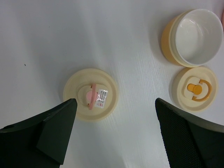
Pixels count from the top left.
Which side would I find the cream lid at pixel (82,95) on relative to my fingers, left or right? Left
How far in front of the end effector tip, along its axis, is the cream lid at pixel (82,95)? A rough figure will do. Roughly 0.08 m
